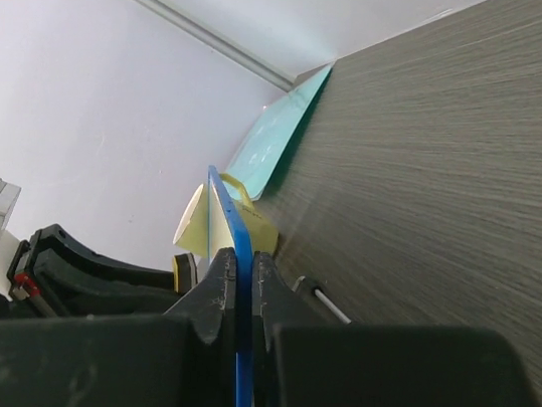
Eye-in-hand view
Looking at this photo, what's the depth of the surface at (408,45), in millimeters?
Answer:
About 408 millimeters.
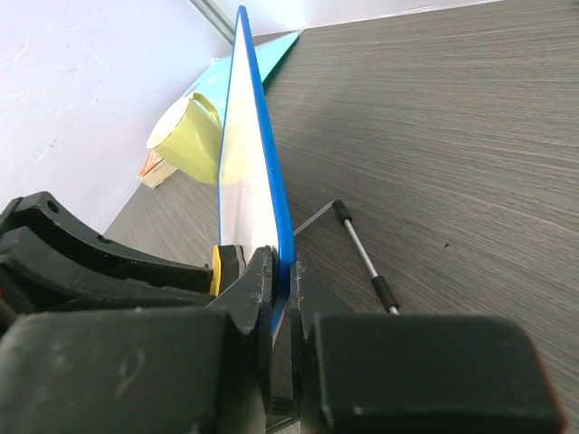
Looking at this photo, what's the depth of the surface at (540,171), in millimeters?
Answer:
About 232 millimeters.
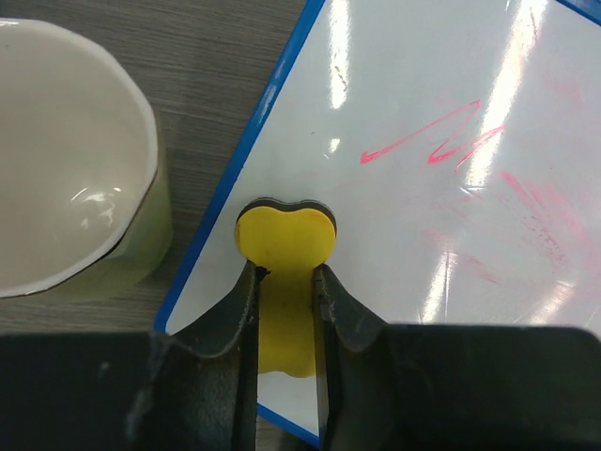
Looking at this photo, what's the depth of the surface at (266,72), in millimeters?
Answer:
About 249 millimeters.
